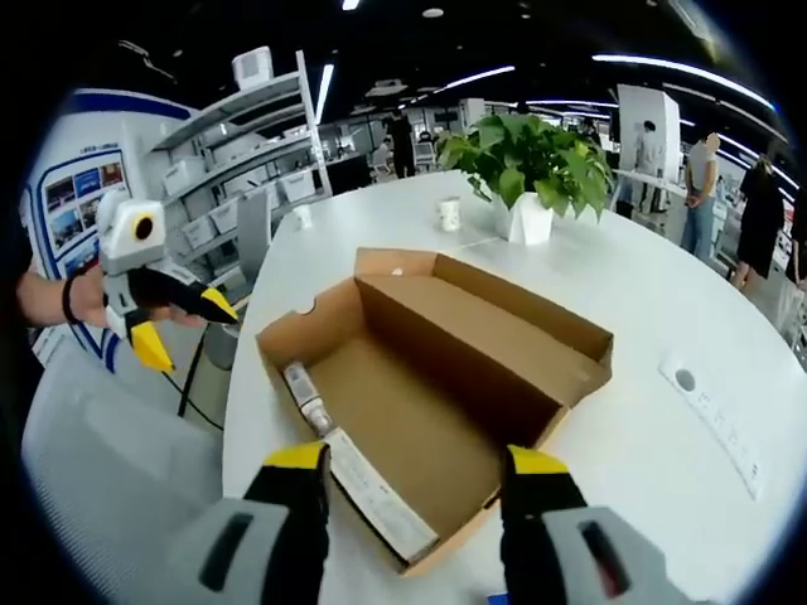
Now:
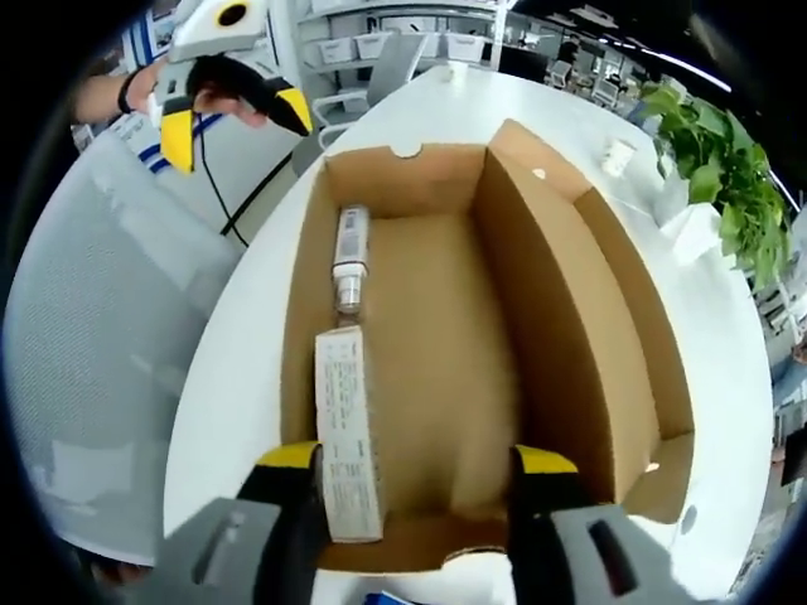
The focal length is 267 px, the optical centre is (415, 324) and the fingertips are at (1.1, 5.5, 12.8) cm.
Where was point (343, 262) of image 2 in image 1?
[305, 402]
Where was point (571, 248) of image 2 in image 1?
[450, 310]
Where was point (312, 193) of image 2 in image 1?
[264, 367]
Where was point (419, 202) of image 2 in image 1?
[331, 339]
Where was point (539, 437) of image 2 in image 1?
[507, 432]
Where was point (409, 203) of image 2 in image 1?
[325, 343]
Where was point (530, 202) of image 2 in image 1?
[401, 299]
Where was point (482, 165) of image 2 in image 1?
[358, 291]
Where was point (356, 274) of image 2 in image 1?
[318, 405]
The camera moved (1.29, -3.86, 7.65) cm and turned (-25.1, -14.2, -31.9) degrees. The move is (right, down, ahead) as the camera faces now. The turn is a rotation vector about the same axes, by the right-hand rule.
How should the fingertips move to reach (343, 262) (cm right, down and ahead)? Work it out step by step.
In image 1: (305, 402)
Lens distortion: too large to triangulate
Depth by eye ≈ 21.2 cm
Right of the camera ≈ -5.9 cm
Down from the camera ≈ -5.2 cm
Offset = (right, down, depth) − fingertips = (-5.9, -5.2, 21.2) − (1.1, 5.5, 12.8) = (-7.0, -10.7, 8.4) cm
Between the fingers? no
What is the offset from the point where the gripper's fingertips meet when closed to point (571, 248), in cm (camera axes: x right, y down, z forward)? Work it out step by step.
In image 1: (450, 310)
Lens distortion: too large to triangulate
Depth by eye ≈ 17.2 cm
Right of the camera ≈ 11.9 cm
Down from the camera ≈ -5.8 cm
Offset = (right, down, depth) − fingertips = (11.9, -5.8, 17.2) − (1.1, 5.5, 12.8) = (10.8, -11.3, 4.4) cm
Between the fingers? no
